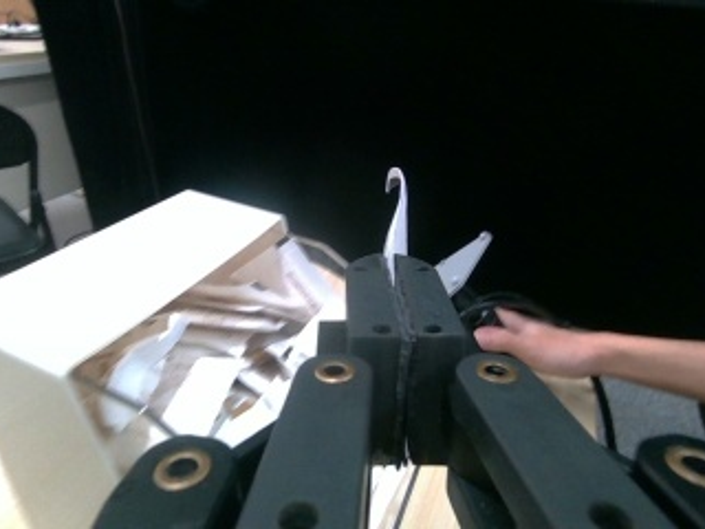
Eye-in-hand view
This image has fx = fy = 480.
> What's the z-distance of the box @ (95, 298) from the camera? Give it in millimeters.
178
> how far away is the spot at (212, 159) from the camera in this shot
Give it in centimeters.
134.5
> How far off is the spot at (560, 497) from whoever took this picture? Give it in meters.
0.049
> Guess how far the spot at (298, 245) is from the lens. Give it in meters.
0.257
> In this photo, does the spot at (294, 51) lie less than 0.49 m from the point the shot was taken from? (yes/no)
No
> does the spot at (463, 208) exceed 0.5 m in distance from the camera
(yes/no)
Yes
